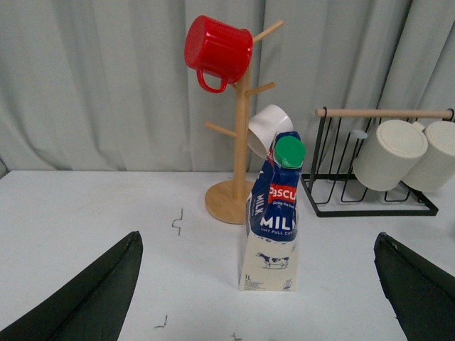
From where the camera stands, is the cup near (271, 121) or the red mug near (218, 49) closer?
The red mug.

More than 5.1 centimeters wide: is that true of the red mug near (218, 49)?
Yes.

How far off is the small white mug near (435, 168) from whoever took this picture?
About 44.4 centimeters.

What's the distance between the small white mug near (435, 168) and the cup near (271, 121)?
About 26.9 centimeters.

